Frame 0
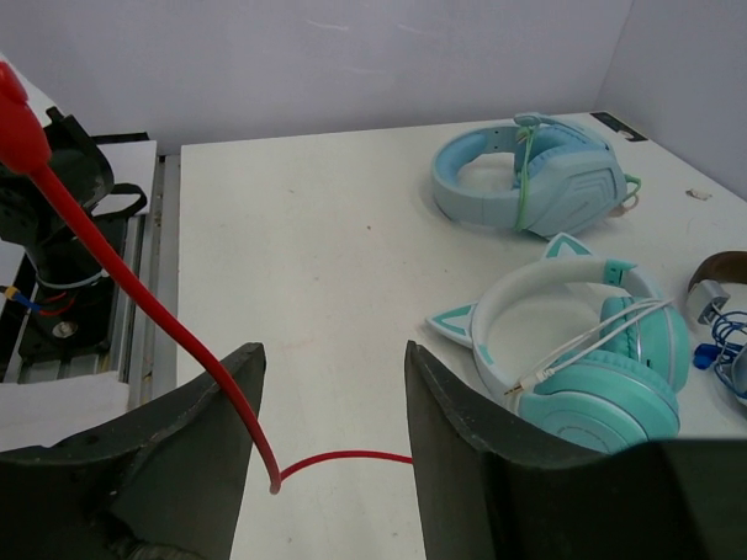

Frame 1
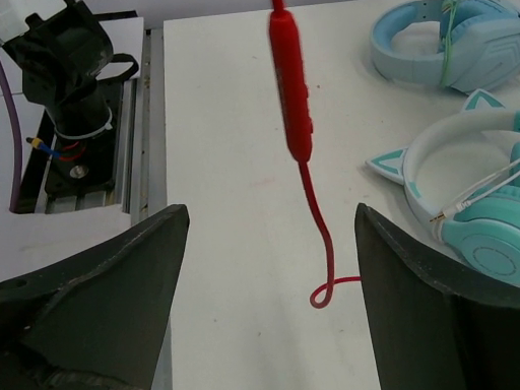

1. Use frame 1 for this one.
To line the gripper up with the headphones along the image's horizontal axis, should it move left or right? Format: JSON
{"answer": "right"}
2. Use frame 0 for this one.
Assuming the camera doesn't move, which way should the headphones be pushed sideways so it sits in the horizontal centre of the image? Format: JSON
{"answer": "left"}
